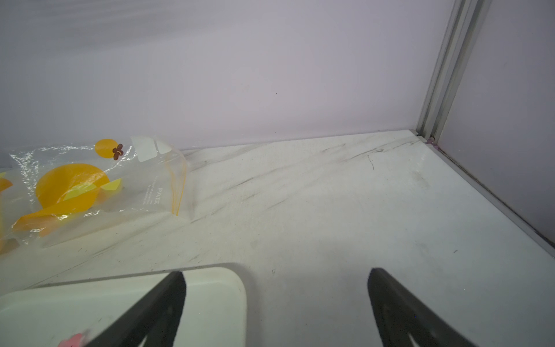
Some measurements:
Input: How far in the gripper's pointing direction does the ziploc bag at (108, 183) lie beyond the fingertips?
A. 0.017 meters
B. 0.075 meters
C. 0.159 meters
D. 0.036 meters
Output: C
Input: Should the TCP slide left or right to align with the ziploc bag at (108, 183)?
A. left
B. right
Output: A
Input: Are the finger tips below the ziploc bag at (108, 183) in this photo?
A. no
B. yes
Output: B
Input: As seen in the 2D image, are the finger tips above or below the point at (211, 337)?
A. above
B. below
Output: A
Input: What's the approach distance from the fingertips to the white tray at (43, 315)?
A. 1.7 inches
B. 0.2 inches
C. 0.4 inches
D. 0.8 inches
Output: A
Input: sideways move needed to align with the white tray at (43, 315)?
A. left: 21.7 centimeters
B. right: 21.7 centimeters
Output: A
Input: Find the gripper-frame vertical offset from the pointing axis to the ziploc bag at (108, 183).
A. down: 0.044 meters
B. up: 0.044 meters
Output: A
